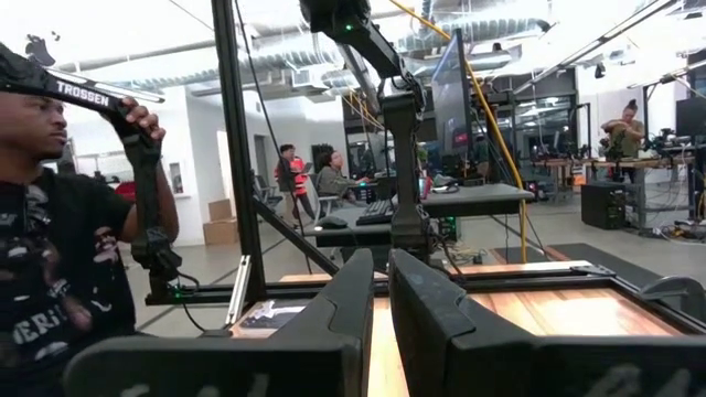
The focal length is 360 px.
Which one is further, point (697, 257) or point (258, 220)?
point (697, 257)

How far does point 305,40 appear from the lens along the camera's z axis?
14.413 feet

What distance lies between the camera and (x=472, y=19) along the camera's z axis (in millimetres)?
4152

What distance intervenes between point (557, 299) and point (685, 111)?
4640 millimetres

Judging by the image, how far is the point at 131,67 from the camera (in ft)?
14.933

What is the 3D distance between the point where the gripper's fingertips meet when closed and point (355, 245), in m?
1.143

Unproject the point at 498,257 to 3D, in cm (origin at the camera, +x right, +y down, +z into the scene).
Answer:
(147.8, 57.2, 355.5)

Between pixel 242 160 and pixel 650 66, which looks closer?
pixel 242 160

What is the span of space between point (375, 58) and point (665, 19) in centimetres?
569.2

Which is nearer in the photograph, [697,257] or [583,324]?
[583,324]

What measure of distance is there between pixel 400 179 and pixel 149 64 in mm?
4954

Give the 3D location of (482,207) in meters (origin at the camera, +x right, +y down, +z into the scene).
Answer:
(0.428, 0.025, 1.150)

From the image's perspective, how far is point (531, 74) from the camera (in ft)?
16.316

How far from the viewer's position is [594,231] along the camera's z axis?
13.867 ft

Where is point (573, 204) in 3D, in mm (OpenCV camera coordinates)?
(3258, 65, 5184)

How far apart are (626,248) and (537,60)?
276.3 cm

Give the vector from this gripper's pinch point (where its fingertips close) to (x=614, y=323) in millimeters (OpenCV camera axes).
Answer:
(406, 176, 448)

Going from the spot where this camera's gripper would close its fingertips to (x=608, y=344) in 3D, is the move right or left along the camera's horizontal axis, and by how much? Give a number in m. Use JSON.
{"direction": "right", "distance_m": 0.016}

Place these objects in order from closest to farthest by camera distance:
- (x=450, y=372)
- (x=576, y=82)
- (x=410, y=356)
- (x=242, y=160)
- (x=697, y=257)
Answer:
1. (x=450, y=372)
2. (x=410, y=356)
3. (x=242, y=160)
4. (x=697, y=257)
5. (x=576, y=82)

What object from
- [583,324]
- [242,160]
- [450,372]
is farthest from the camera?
[242,160]

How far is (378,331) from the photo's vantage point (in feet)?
1.979

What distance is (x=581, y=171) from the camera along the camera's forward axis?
5.062 meters

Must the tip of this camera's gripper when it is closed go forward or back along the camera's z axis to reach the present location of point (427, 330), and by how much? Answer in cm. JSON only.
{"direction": "back", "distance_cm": 3.3}

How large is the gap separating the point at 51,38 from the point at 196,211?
2551 millimetres

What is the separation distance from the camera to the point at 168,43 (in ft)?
14.067

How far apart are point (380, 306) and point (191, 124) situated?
16.795 feet

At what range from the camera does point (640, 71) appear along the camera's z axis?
14.912ft
